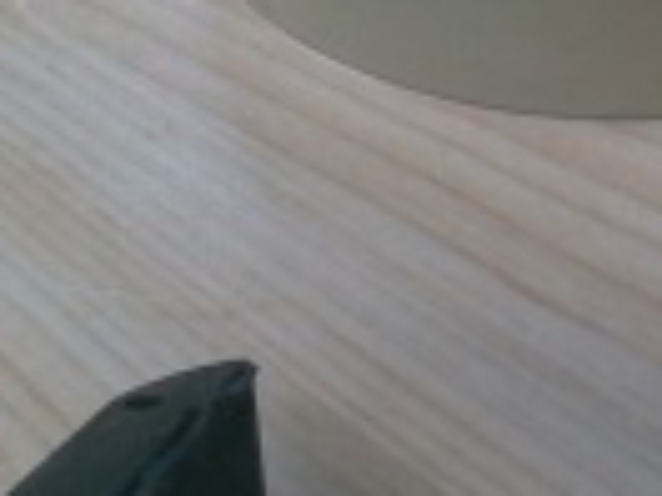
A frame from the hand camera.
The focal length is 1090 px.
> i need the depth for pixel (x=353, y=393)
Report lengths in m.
0.114 meters.
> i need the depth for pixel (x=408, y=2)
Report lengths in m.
0.122 meters.
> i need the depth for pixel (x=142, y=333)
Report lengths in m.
0.123 meters.
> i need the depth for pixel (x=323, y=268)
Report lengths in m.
0.123 meters.
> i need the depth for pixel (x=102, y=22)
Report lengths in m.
0.151 meters.
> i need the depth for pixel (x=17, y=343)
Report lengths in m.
0.126 meters.
